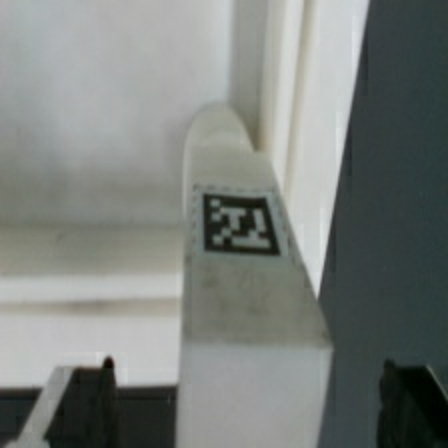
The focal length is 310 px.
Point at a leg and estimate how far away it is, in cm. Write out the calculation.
Location: (251, 301)
Endpoints: (184, 275), (308, 278)
Apparent span = sqrt((308 - 184)**2 + (278 - 275)**2) = 124 px
Actual span ~ 3.1 cm
Distance = focal length * actual span / apparent span = 310 * 3.1 / 124 = 7.8 cm
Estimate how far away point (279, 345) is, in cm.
6.7
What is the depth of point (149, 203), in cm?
15.5
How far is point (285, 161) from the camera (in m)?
0.132
